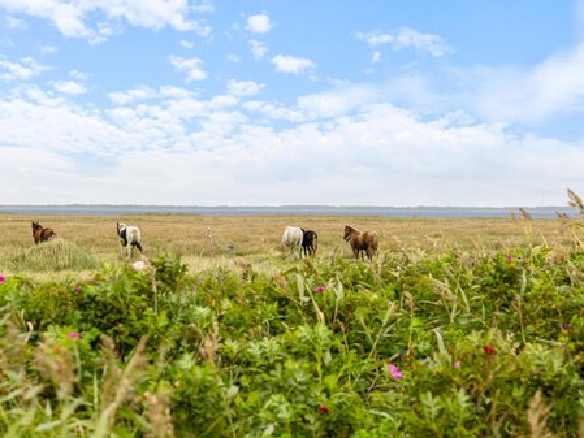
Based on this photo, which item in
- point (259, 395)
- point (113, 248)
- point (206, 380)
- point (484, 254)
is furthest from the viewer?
point (113, 248)

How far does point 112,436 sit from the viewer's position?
5.89 ft

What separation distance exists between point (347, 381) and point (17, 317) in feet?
7.03

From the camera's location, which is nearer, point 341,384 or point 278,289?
point 341,384

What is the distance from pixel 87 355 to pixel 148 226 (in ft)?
178

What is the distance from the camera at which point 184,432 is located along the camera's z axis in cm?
203

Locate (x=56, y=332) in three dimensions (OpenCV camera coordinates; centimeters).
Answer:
(-132, 63, 281)

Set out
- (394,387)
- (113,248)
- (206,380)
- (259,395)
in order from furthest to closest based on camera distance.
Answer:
(113,248) → (394,387) → (259,395) → (206,380)

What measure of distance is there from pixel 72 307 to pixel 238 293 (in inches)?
52.7

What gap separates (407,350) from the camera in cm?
362

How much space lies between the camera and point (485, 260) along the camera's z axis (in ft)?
16.9

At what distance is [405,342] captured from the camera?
147 inches

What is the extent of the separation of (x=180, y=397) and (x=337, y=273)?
3203 mm

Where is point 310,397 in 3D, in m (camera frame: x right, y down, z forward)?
(0.09, 0.90, 2.61)

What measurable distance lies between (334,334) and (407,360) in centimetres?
69

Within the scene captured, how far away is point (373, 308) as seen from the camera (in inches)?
156

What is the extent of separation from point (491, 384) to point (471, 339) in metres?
0.42

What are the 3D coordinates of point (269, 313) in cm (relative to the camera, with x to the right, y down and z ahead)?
(-18, 73, 393)

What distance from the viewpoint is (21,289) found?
3763 mm

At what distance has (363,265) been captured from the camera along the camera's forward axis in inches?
211

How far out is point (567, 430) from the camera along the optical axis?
248cm

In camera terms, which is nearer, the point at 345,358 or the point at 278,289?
the point at 345,358

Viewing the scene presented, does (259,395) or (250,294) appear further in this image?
(250,294)
